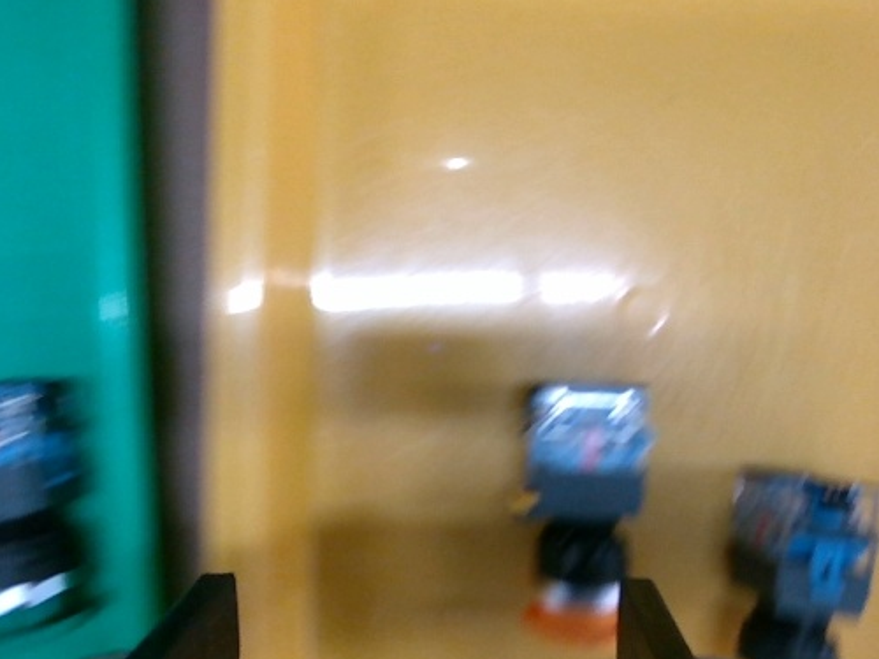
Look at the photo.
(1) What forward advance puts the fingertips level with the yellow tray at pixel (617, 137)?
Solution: 75 millimetres
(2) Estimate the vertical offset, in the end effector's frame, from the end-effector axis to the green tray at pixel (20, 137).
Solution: up: 121 millimetres
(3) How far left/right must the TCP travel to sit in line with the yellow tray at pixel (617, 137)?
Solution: right: 57 millimetres
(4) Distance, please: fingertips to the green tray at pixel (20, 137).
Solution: 196 millimetres
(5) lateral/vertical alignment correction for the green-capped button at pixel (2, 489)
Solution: left: 125 millimetres / up: 17 millimetres
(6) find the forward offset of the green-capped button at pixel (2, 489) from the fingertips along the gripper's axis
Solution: 32 millimetres
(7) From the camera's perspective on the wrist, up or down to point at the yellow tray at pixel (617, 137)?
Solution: up
